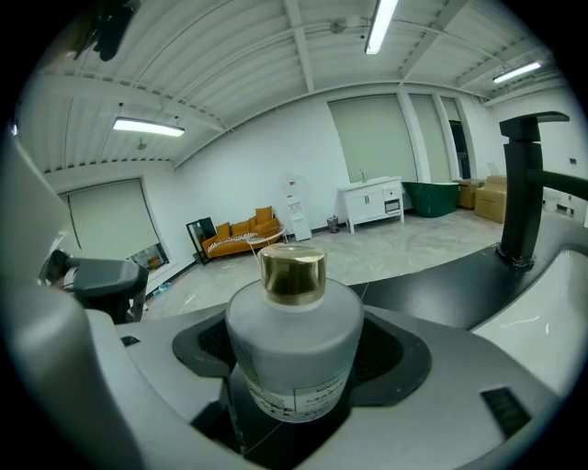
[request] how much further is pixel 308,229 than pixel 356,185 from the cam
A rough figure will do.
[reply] ~0.6 m
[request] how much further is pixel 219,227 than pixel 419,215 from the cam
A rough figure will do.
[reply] ~1.1 m
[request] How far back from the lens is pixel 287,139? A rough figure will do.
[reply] ~2.4 m
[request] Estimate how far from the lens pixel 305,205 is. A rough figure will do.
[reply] ~2.8 m
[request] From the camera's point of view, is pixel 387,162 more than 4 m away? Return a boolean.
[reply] False
